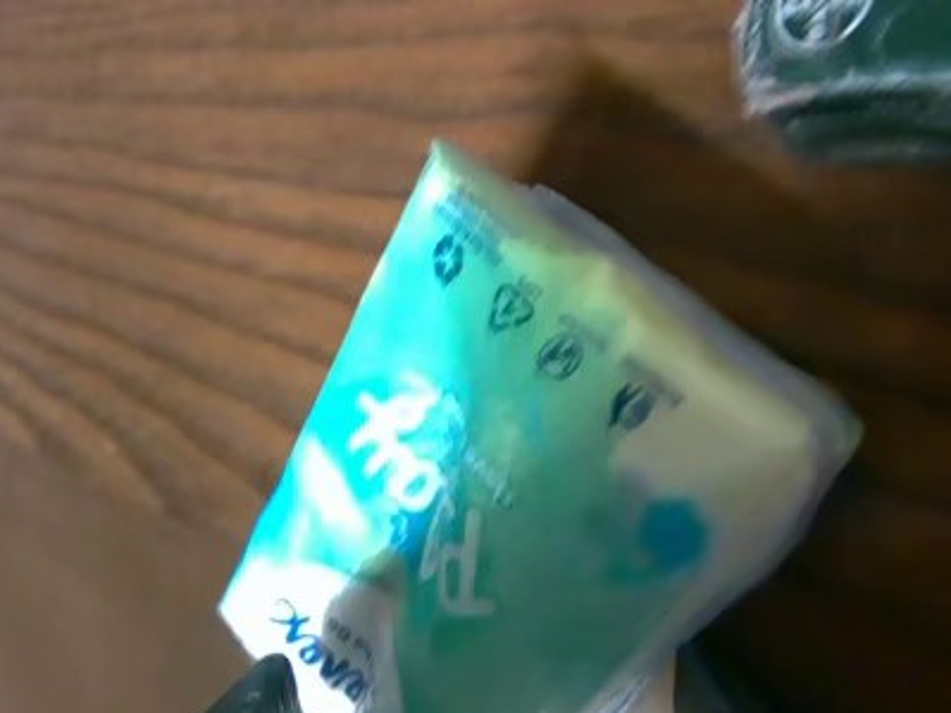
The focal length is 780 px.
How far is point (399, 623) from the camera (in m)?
0.084
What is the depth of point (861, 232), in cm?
8.1
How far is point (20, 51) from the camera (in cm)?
19.0
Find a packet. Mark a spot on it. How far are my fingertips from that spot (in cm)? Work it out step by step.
Where the fingertips would meet: at (465, 710), depth ≈ 9.5 cm
Packet: at (566, 461), depth ≈ 7.0 cm
Forward = object depth − fingertip depth = 7.0 − 9.5 = -2.5 cm
Right of the fingertips ≈ 0.9 cm
Down from the fingertips ≈ -3.2 cm
Straight-line distance = √(forward² + right² + down²) = √((-2.5)² + 0.9² + (-3.2)²) = 4.2 cm
